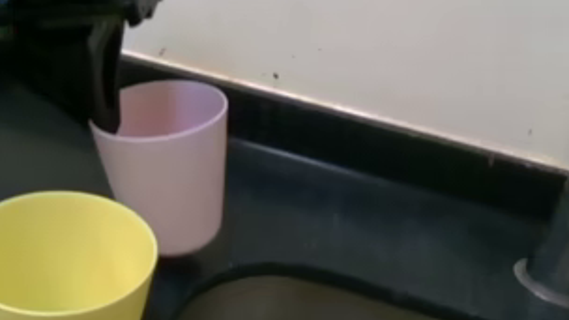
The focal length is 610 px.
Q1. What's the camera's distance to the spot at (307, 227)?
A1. 17.0 in

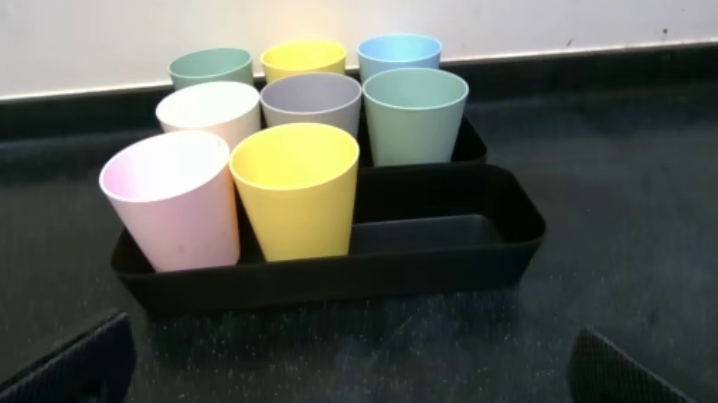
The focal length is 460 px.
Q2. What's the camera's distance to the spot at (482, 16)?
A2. 18.1 in

